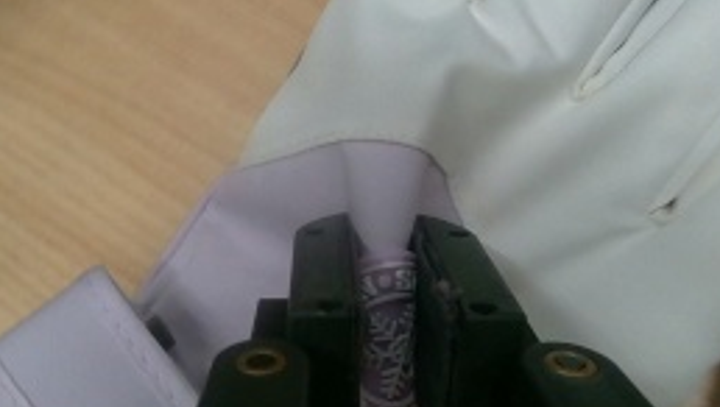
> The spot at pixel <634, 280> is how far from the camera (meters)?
about 0.131 meters
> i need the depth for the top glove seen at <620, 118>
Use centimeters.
about 12.1 centimeters
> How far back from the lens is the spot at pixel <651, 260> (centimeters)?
about 13.0 centimeters
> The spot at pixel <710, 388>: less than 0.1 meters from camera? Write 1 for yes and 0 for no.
0
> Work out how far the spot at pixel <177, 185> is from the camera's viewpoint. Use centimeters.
about 19.8 centimeters
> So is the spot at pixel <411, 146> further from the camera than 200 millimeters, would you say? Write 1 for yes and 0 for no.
0
